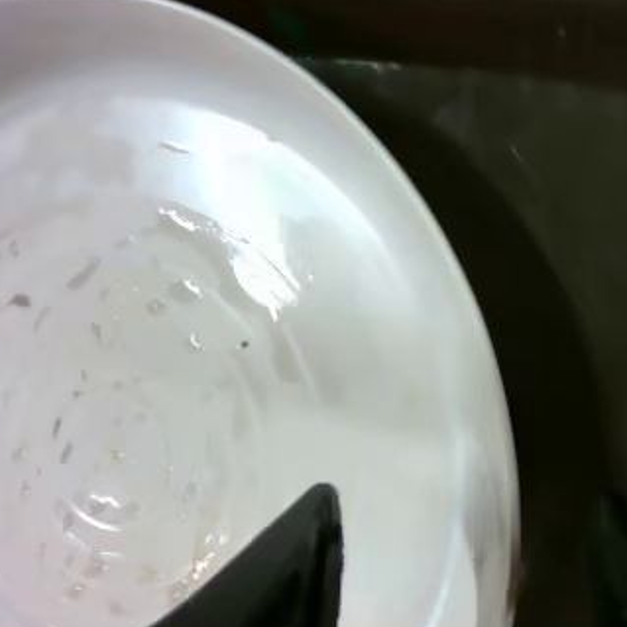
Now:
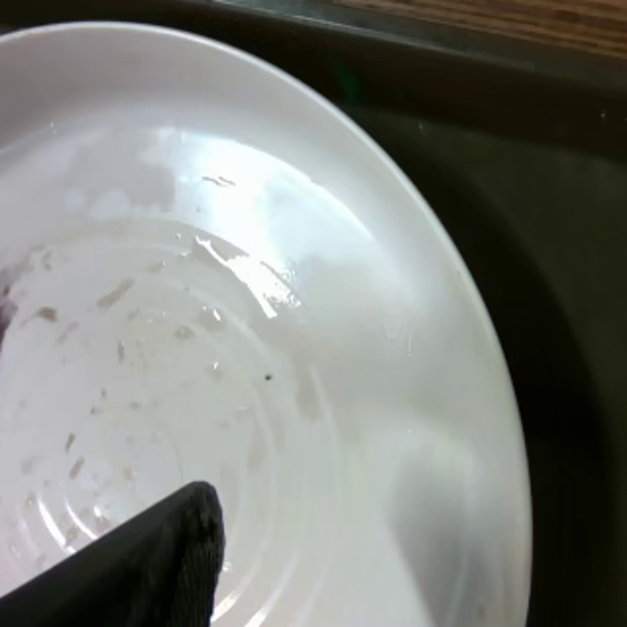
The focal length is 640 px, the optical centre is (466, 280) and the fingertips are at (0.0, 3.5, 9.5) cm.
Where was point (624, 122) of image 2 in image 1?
[586, 38]
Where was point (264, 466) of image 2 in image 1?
[248, 433]
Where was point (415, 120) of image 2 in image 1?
[370, 62]
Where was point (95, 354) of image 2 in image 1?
[71, 337]
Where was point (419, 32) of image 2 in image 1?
out of view
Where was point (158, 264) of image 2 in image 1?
[124, 239]
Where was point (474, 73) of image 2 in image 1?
[421, 1]
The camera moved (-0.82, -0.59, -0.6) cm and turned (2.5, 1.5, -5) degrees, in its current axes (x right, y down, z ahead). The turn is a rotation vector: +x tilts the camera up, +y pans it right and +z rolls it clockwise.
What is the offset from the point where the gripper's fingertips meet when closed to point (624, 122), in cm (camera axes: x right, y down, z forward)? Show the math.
Match in image 1: (586, 38)
Lens distortion: small
Corrected for the turn = (586, 38) rotated by (-2.5, -1.5, 5) degrees = (586, 81)
Shift in y = 81 − 122 = -41 px
Pixels from centre = 81 − 280 = -199 px
Depth = (focal length × move down − pixels from centre × move ahead) / shift = (640 × (-0.59) − (-199) × (-0.6)) / (-41) = (-377.6 − 119.4) / (-41) = -497 / (-41) = 12.1 cm
Right of the camera = (x − centre x) × depth / focal length = (624 − 466) × 12.1 / 640 = 3.0 cm
Down from the camera = (y − centre y) × depth / focal length = (122 − 280) × 12.1 / 640 = -3.0 cm
Offset = (right, down, depth) − fingertips = (3.0, -3.0, 12.1) − (0.0, 3.5, 9.5) = (3.0, -6.5, 2.6) cm
If I closed now, would that point be between the fingertips? no
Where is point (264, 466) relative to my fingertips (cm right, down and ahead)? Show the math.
Match in image 1: (248, 433)
Lens distortion: small
Corrected for the turn = (248, 433) rotated by (-2.5, -1.5, 5) degrees = (213, 444)
Shift in x = 213 − 264 = -51 px
Pixels from centre = 213 − 466 = -253 px
Depth = (focal length × move right − pixels from centre × move ahead) / shift = (640 × (-0.82) − (-253) × (-0.6)) / (-51) = (-524.8 − 151.8) / (-51) = -676.6 / (-51) = 13.3 cm
Right of the camera = (x − centre x) × depth / focal length = (264 − 466) × 13.3 / 640 = -4.2 cm
Down from the camera = (y − centre y) × depth / focal length = (466 − 280) × 13.3 / 640 = 3.9 cm
Offset = (right, down, depth) − fingertips = (-4.2, 3.9, 13.3) − (0.0, 3.5, 9.5) = (-4.2, 0.4, 3.8) cm
If I closed now, would that point be between the fingertips? no
